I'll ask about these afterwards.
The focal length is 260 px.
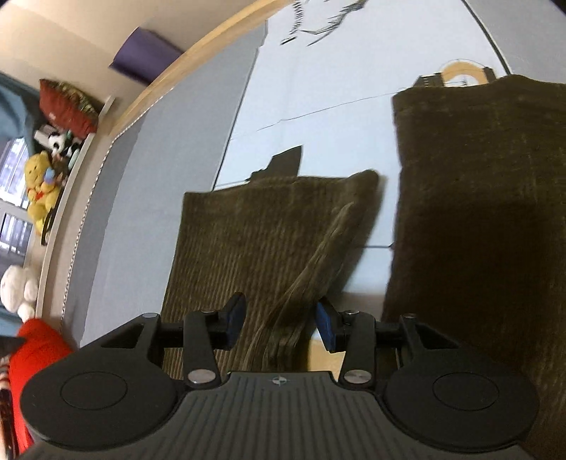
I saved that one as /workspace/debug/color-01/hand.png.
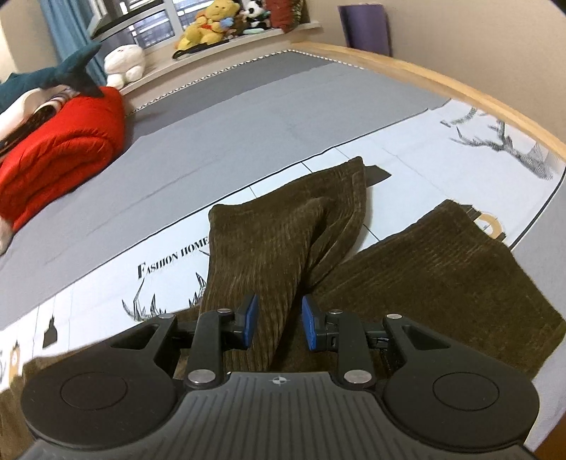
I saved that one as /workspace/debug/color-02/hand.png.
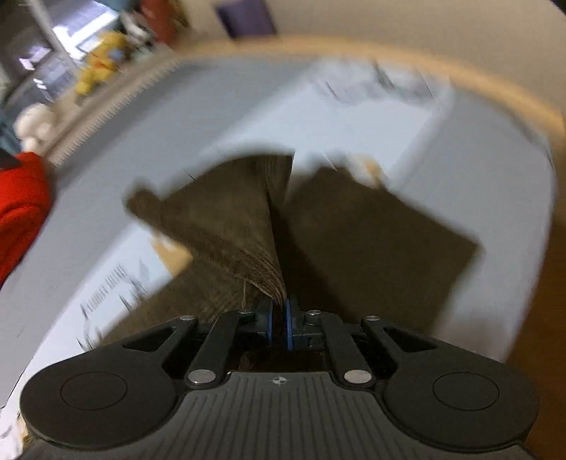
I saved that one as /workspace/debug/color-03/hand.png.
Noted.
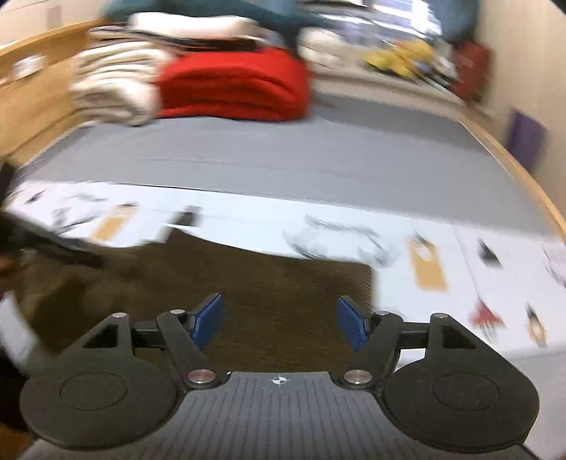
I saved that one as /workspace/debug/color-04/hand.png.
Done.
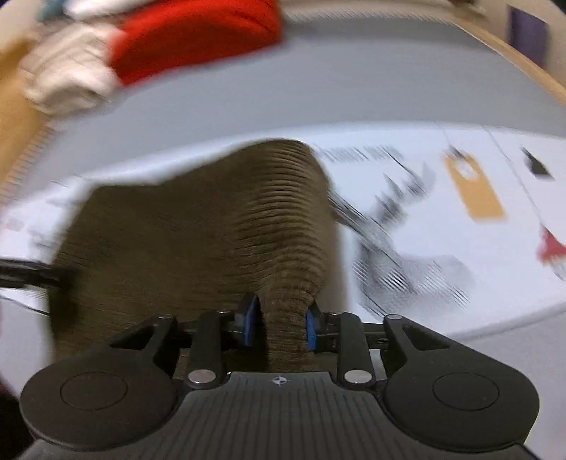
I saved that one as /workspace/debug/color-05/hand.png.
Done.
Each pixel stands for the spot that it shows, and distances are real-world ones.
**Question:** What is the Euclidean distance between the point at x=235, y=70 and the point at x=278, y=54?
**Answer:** The actual distance between the point at x=235, y=70 and the point at x=278, y=54 is close to 14.2 cm.

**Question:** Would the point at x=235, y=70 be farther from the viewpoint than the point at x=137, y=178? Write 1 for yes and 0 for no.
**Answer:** 1

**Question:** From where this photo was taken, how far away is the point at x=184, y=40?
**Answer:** The estimated depth of the point at x=184, y=40 from the camera is 62.4 cm.

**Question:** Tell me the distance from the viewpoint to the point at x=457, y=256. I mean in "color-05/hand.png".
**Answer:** The point at x=457, y=256 appears at a camera distance of 23.7 cm.

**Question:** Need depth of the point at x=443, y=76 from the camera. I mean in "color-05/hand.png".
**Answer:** In camera coordinates, the point at x=443, y=76 has a depth of 45.7 cm.

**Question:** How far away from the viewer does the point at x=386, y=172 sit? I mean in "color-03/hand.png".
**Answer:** The distance from the camera to the point at x=386, y=172 is 32.3 cm.

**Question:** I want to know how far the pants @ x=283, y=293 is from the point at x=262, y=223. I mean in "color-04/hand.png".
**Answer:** The point at x=262, y=223 lies at a distance from the pants @ x=283, y=293 of about 19.3 cm.

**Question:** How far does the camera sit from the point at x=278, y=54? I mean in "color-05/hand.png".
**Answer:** The point at x=278, y=54 sits 64.3 cm from the camera.

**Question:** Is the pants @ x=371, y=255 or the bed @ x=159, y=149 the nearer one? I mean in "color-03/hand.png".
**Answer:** Of the pants @ x=371, y=255 and the bed @ x=159, y=149, the lower depth value goes to the pants.

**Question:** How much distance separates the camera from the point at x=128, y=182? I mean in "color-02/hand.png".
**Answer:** The point at x=128, y=182 sits 58.0 cm from the camera.

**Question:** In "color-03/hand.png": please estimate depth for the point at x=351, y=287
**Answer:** The distance from the camera to the point at x=351, y=287 is 23.7 cm.

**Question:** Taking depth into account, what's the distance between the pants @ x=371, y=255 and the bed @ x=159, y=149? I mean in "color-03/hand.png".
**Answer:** The pants @ x=371, y=255 and the bed @ x=159, y=149 sit about 54.8 cm from each other.

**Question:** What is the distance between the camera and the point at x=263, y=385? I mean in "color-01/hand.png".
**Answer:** Along the camera's viewing axis, the point at x=263, y=385 is 5.5 cm out.

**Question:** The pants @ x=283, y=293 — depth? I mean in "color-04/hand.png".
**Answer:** The distance between the camera and the pants @ x=283, y=293 comes out to 30.8 cm.

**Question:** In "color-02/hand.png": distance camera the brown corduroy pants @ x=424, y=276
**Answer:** The distance from the camera to the brown corduroy pants @ x=424, y=276 is 25.1 cm.

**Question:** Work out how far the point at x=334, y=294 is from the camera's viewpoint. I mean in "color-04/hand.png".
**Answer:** The point at x=334, y=294 is at a depth of 31.4 cm.

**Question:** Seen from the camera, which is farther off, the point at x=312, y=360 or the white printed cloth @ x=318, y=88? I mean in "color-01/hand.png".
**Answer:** Checking the point at x=312, y=360 against the white printed cloth @ x=318, y=88, the farther from the camera turns out to be the white printed cloth @ x=318, y=88.

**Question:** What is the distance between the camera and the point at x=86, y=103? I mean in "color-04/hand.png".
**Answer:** The camera sees the point at x=86, y=103 at a depth of 91.1 cm.

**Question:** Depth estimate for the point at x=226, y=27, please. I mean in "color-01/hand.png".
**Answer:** In camera coordinates, the point at x=226, y=27 has a depth of 42.7 cm.

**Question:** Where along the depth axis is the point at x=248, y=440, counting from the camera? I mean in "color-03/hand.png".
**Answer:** The distance from the camera to the point at x=248, y=440 is 3.8 cm.

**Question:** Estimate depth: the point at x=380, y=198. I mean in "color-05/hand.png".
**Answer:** Looking through the camera, the point at x=380, y=198 is about 30.0 cm away.

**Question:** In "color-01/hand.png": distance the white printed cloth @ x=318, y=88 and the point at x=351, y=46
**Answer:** Measured in 3D, the distance from the white printed cloth @ x=318, y=88 to the point at x=351, y=46 is 7.3 cm.

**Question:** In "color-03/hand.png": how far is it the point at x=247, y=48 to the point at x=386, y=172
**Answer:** Going straight from the point at x=247, y=48 to the point at x=386, y=172 covers 75.4 cm.

